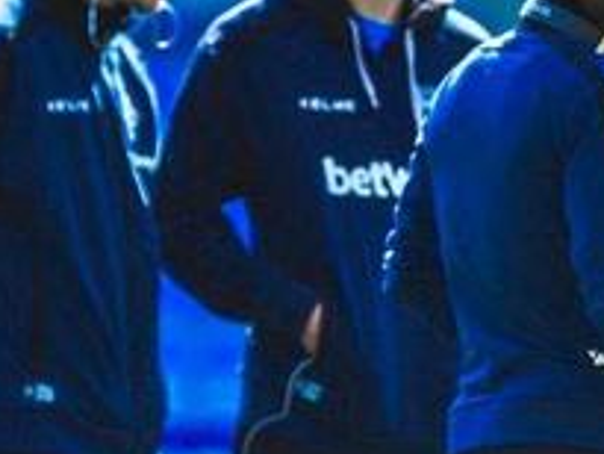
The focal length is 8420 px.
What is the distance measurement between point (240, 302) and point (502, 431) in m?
3.29

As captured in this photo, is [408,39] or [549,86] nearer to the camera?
[549,86]

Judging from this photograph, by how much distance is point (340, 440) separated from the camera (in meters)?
16.0

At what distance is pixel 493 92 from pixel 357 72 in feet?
11.5

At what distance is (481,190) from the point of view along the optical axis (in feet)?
42.0

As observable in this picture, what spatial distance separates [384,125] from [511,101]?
11.5 feet

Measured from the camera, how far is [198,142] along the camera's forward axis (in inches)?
645

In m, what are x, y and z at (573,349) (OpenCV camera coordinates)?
(0.41, 0.18, 12.67)

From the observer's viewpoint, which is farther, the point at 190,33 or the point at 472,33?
the point at 190,33

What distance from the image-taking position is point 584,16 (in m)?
12.9

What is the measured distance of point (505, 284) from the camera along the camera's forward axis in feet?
41.8

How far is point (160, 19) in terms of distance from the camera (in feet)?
53.5

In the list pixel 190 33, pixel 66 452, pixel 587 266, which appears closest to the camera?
pixel 587 266

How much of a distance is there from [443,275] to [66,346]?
1944 millimetres

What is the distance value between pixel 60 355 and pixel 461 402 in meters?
2.45

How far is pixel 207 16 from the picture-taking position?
3031 cm

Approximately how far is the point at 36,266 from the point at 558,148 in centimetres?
287

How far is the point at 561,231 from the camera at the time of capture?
12.7m

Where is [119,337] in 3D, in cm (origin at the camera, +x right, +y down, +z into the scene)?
(-34, 20, 1549)

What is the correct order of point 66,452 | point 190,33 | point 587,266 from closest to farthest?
point 587,266 < point 66,452 < point 190,33

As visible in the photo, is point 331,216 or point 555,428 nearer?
point 555,428

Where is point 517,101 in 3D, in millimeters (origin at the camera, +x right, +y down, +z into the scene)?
(325, -189, 12716)

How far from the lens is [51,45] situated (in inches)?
612
